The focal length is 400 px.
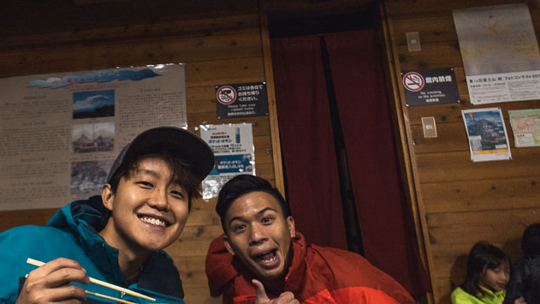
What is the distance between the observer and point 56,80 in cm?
285

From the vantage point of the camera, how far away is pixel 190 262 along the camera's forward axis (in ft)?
8.48

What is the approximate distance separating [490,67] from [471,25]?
35 cm

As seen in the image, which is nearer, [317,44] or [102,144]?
[102,144]

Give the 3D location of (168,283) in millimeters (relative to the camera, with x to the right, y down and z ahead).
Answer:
(-323, 419, 1194)

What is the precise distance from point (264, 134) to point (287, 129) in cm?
27

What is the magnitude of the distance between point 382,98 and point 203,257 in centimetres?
180

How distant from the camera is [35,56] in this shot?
9.58 ft

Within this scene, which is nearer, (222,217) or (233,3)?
(222,217)

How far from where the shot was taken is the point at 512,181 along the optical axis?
313 centimetres

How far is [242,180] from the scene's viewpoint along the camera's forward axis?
1691mm

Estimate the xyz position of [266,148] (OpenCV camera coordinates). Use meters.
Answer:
(-0.05, -0.01, 2.90)

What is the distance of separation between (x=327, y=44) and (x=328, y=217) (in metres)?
1.36

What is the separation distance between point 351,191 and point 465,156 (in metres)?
0.75

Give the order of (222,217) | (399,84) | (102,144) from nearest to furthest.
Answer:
(222,217), (102,144), (399,84)

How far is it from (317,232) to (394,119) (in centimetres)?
101

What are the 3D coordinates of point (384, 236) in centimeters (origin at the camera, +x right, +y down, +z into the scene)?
(74, 60, 296)

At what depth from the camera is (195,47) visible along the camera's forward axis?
3.09m

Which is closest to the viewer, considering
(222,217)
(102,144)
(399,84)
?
(222,217)

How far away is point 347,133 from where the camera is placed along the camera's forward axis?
3202 millimetres

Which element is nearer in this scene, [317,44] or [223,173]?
[223,173]

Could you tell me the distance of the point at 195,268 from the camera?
2584mm

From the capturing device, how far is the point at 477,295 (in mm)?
2599
